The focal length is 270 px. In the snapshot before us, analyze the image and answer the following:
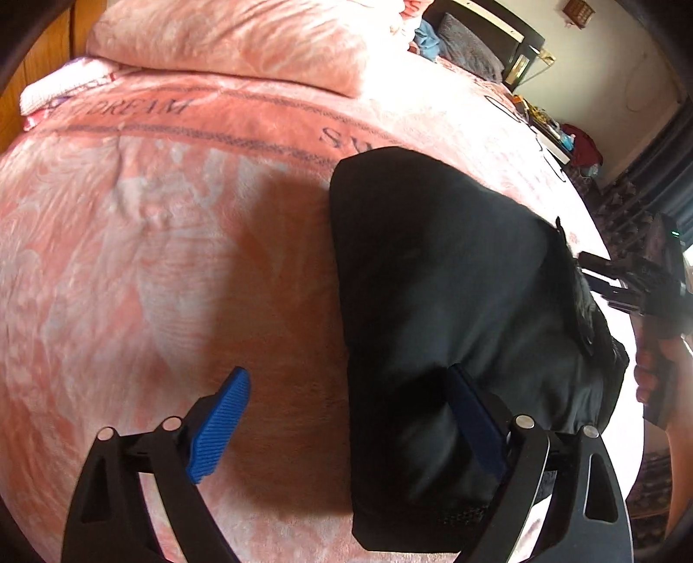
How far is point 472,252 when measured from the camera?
13.1 centimetres

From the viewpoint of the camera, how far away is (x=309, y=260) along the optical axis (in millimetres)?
186

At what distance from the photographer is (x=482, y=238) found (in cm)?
13.5

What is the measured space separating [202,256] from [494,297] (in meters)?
0.185

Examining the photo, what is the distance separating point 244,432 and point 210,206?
6.39 inches

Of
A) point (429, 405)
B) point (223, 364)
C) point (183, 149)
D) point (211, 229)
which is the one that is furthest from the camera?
point (183, 149)

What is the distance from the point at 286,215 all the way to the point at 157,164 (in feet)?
0.478

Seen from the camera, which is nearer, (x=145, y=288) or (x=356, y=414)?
(x=356, y=414)

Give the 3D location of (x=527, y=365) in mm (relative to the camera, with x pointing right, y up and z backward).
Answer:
(102, -40, -120)

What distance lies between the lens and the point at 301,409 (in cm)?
14.4

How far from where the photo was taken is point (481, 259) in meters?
0.132

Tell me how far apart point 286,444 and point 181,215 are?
177 millimetres

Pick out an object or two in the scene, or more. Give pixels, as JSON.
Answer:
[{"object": "cluttered side shelf", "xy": [550, 129]}, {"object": "grey pillow", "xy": [469, 41]}, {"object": "bunched pink comforter", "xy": [234, 39]}]

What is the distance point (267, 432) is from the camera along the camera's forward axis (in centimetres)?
13.2

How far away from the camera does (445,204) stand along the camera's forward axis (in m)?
0.138

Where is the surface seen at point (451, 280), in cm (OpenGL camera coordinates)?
(5.2, 0.7, -12.3)

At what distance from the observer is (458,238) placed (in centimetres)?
13.1

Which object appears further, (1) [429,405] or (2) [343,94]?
(2) [343,94]
